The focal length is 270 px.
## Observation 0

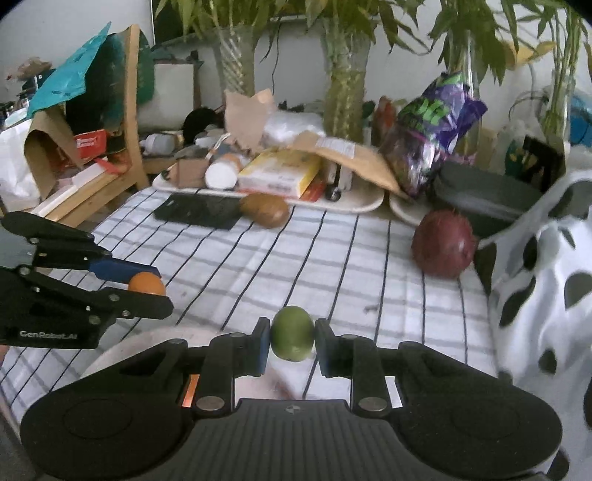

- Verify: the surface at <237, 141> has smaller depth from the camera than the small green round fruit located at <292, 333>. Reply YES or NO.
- NO.
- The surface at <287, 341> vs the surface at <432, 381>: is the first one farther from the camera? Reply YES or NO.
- YES.
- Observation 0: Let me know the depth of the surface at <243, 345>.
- Estimated at 9.7 cm.
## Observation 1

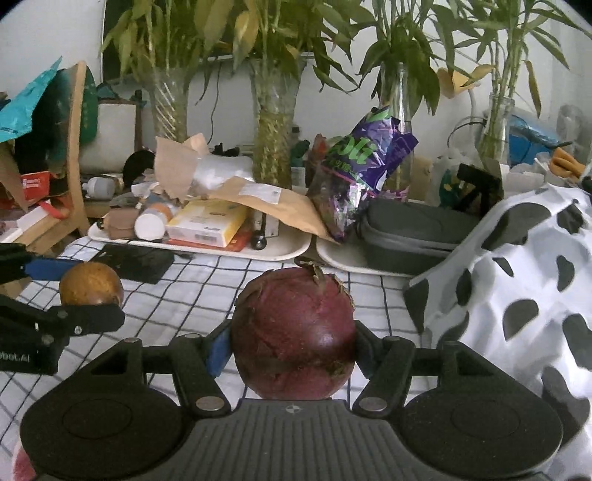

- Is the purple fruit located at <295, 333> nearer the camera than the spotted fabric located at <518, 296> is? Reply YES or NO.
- YES.
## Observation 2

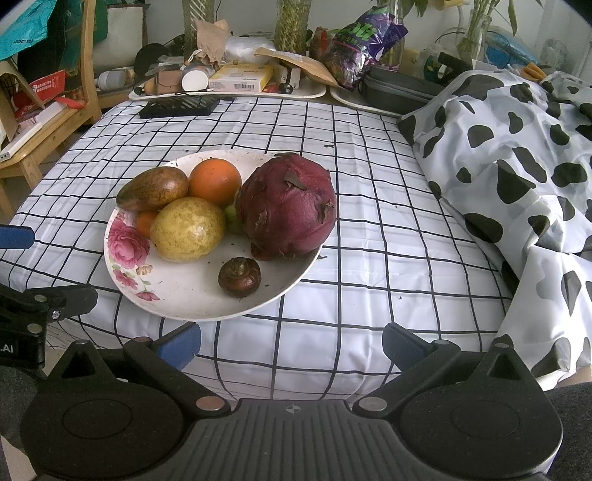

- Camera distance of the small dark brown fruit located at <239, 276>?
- Estimated at 20.3 cm.
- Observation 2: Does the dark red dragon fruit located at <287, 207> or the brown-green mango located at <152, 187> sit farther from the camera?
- Looks like the brown-green mango.
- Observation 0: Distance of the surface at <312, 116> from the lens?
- Looks like 52.0 cm.
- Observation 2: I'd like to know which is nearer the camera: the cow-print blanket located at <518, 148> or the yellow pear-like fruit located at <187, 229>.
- The yellow pear-like fruit, by the look of it.
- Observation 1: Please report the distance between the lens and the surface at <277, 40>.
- Depth: 33.4 cm.
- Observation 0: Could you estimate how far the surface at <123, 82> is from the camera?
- About 63.5 cm from the camera.
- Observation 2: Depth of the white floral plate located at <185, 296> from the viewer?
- Its depth is about 21.0 cm.
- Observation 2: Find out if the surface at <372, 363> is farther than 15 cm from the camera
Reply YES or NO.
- YES.
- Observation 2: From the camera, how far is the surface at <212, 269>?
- 22.9 cm, roughly.
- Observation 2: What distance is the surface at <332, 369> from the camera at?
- It's about 20.0 cm away.
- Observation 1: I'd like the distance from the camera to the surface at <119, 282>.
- The depth is 16.5 cm.
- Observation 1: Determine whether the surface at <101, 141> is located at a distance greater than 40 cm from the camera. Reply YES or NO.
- YES.
